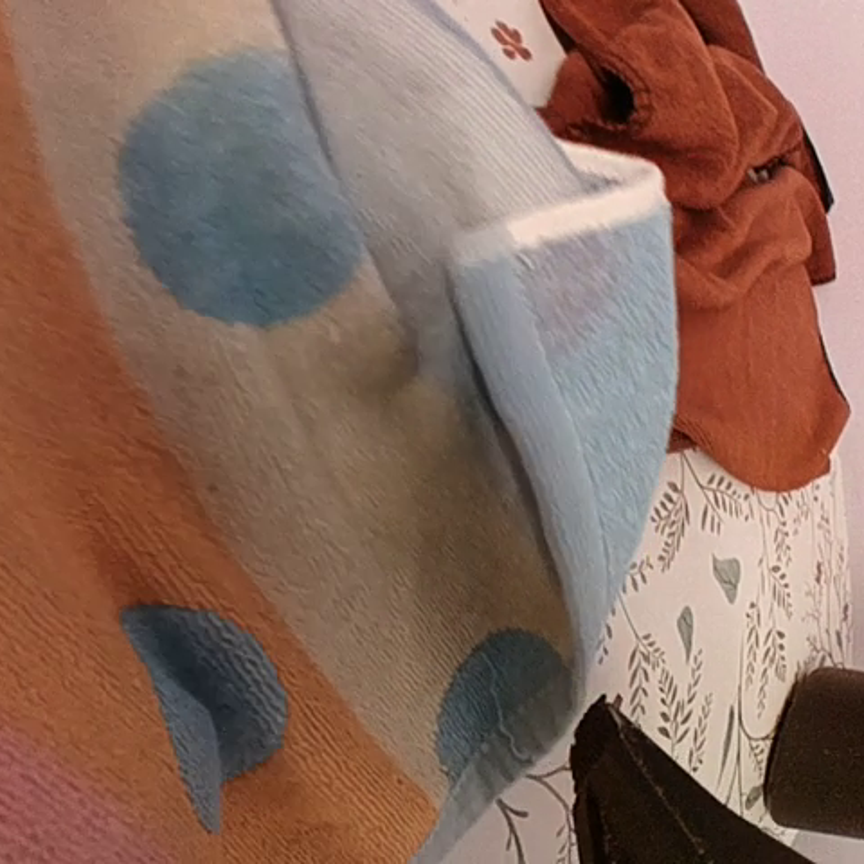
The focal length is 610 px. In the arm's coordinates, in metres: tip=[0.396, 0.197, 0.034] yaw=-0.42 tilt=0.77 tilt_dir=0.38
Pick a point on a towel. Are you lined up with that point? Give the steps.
Towel: pixel (161, 450)
Where the gripper would land if it went straight down: (336, 711)
Offset right in the image: about -0.032 m
Offset up in the image: about 0.049 m
Image right, in the arm's axes = (cos(yaw), sin(yaw)) = (cos(-0.42), sin(-0.42)) = (0.913, -0.408)
Image up, in the arm's axes = (-sin(yaw), cos(yaw)) = (0.408, 0.913)
Move = offset right * image right + offset up * image up = -0.032 * (0.913, -0.408) + 0.049 * (0.408, 0.913) = (-0.009, 0.058) m
New position = tip + move = (0.396, 0.197) + (-0.009, 0.058) = (0.387, 0.255) m
Distance to move = sqrt((-0.009)^2 + 0.058^2) = 0.059 m
Lined up (within 0.02 m)? 0.059 >= 0.02, so no
